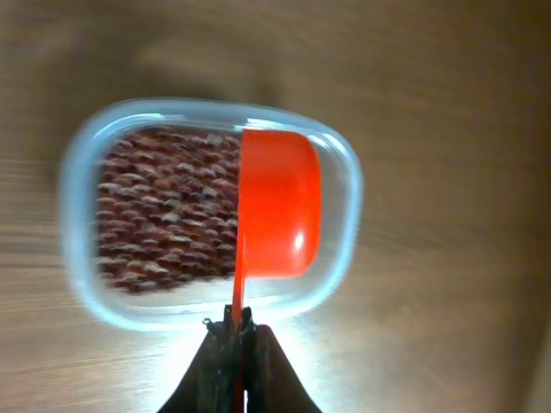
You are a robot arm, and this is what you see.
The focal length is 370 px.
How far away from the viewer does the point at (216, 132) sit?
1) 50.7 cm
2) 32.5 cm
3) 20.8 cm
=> 3)
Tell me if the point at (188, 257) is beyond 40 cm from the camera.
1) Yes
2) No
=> 2)
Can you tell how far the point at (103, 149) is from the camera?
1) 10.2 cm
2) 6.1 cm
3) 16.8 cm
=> 3)
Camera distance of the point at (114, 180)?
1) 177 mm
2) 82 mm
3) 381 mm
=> 1)
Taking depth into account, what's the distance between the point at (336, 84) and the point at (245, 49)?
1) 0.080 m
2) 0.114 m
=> 1)
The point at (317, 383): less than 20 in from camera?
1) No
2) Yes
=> 2)
